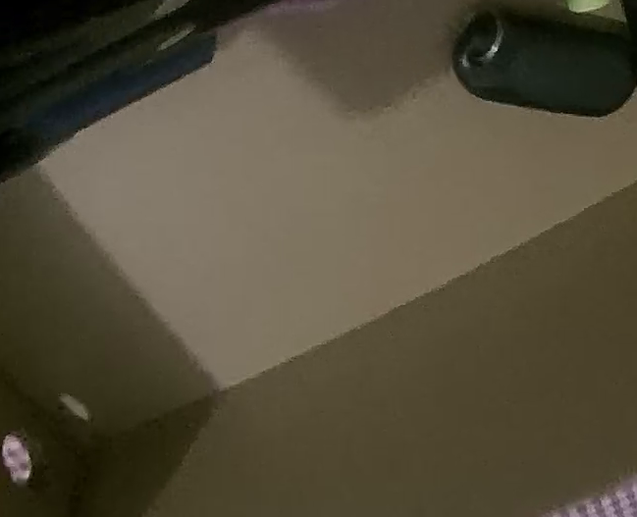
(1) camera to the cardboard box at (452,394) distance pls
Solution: 9.1 inches
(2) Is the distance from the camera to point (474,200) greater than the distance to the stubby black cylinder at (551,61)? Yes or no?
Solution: yes
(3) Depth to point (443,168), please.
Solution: 9.7 inches
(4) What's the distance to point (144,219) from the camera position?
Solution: 9.9 inches
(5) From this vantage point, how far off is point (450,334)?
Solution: 9.9 inches
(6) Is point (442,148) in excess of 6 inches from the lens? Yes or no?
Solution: yes
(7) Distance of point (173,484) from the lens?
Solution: 10.5 inches
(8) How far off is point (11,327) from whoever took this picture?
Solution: 10.8 inches
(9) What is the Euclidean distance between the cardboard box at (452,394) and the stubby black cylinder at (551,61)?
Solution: 4.3 inches
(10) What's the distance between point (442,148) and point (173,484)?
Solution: 6.2 inches
